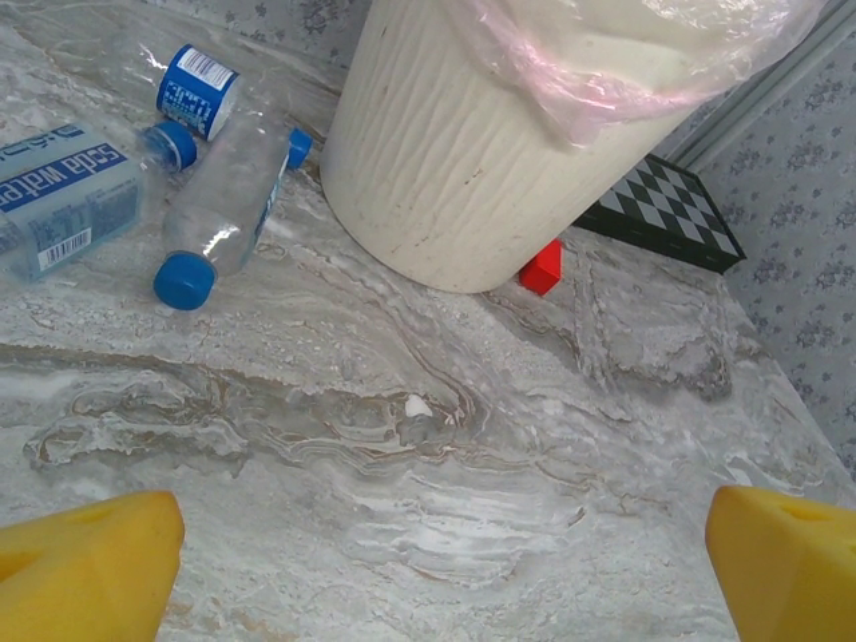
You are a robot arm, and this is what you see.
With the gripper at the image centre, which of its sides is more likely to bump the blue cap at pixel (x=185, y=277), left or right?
left
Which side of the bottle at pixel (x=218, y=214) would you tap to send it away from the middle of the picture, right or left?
right
